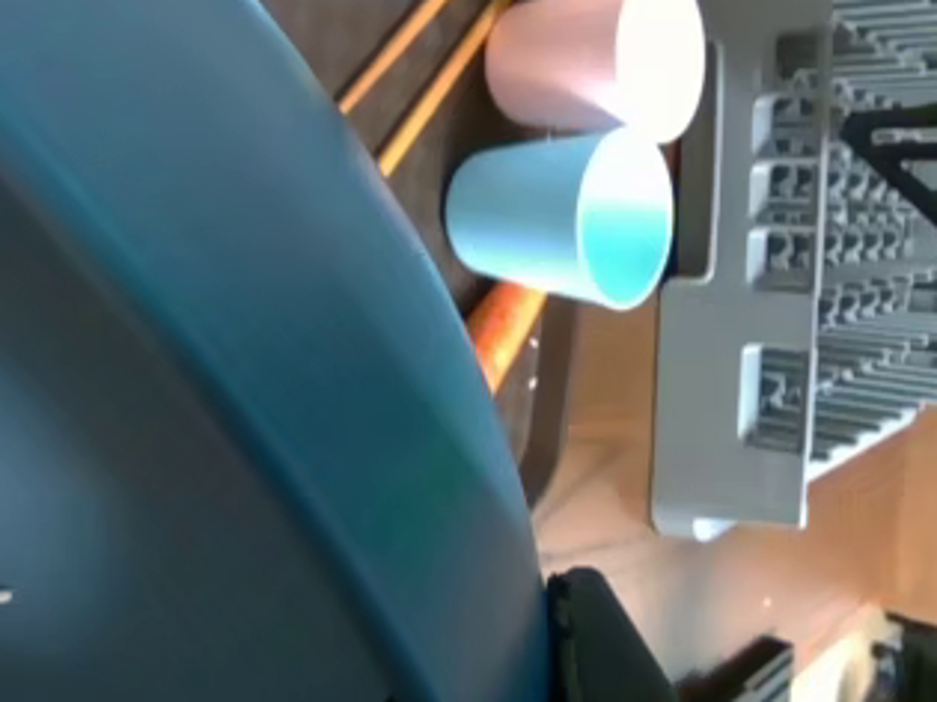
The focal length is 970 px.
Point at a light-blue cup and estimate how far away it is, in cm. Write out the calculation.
Position in the image: (560, 206)
Endpoints: (447, 220), (673, 220)
Span in pixels = 673 - 447 = 226 px
Real span: about 10.3 cm
Depth = focal length * real span / span in pixels = 970 * 10.3 / 226 = 44.2 cm
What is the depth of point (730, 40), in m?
0.584
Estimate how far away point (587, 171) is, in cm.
39.6
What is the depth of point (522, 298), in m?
0.467
